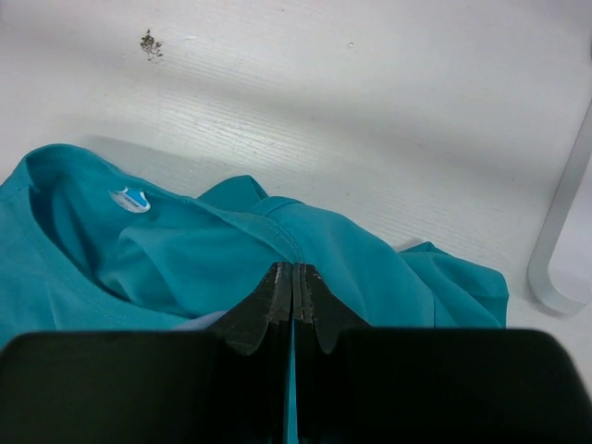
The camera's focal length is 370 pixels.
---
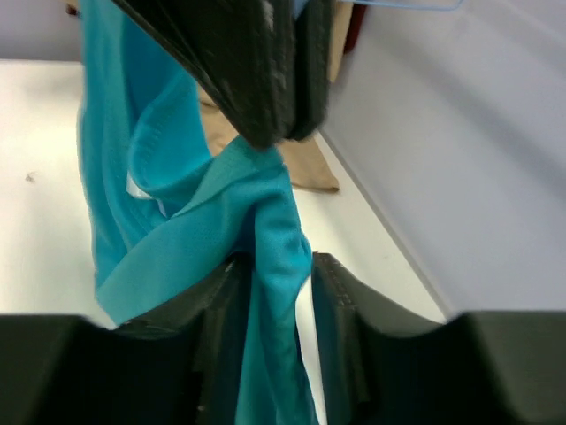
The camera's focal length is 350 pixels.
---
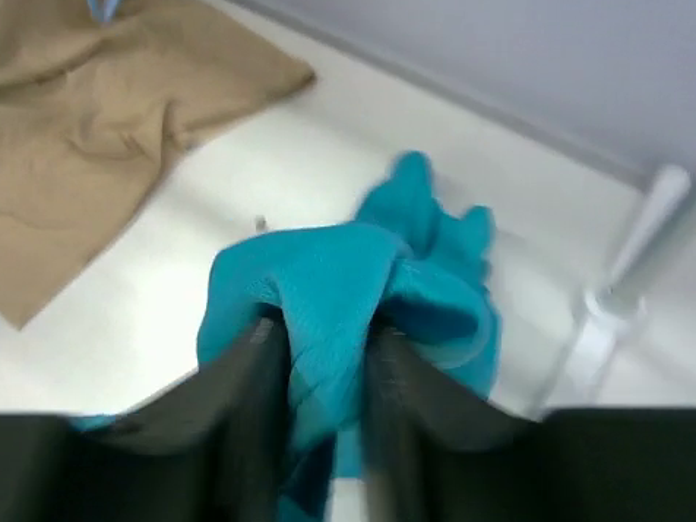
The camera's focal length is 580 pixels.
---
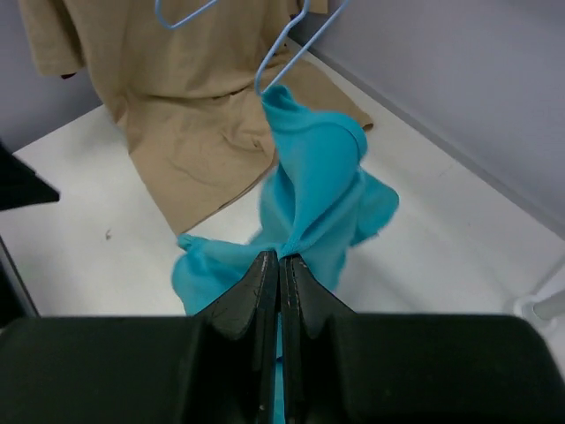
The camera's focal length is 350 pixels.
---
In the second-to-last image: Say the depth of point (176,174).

24 in or so.

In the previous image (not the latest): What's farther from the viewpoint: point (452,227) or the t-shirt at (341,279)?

Point (452,227) is further.

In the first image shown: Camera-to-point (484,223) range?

Estimated at 10 in.

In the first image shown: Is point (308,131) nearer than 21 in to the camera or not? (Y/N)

Y

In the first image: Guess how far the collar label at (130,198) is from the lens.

It's 9 in away.

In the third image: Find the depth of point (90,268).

The depth is 21 in.

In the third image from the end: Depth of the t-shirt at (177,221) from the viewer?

About 6 in.

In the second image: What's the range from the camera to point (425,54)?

Close to 23 in.

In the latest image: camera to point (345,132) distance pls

That's 8 in.

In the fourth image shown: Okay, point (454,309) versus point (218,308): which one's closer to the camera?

Looks like point (218,308).

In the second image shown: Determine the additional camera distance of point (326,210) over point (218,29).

By about 23 in.

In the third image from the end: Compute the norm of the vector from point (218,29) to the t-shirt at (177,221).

3 in or so.

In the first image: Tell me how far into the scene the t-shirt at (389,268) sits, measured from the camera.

Roughly 9 in from the viewpoint.

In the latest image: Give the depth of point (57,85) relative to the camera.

It's about 26 in away.

